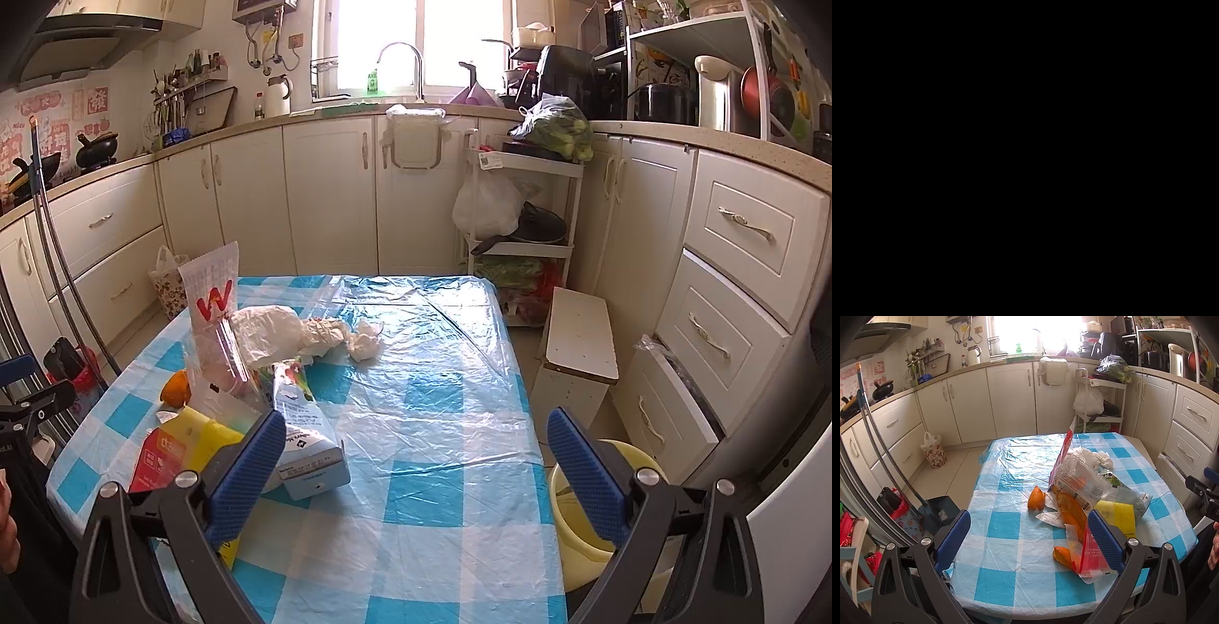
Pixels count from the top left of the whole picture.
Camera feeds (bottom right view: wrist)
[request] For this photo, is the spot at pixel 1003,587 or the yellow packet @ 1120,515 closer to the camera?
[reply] The spot at pixel 1003,587, it seems.
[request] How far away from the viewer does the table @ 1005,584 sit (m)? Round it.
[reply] I'd estimate 0.16 m.
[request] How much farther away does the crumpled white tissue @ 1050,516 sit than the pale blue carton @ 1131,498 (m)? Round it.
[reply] Depth difference is 0.05 m.
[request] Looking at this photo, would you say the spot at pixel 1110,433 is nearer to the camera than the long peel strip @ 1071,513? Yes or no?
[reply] No.
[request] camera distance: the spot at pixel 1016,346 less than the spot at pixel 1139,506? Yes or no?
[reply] No.
